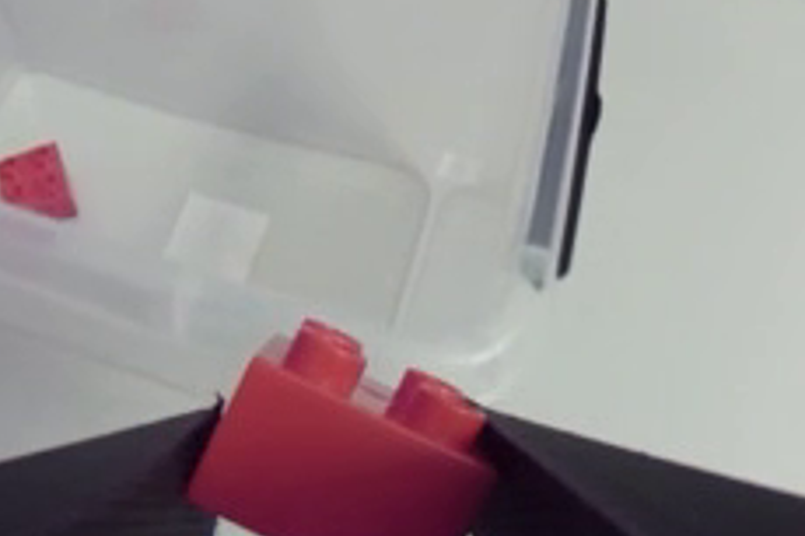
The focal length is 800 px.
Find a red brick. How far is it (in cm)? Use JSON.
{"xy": [327, 446], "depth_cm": 9.1}
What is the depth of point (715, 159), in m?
0.400
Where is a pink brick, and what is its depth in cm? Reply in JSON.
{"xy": [36, 180], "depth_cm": 34.9}
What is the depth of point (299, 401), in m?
0.091
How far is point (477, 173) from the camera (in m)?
0.376
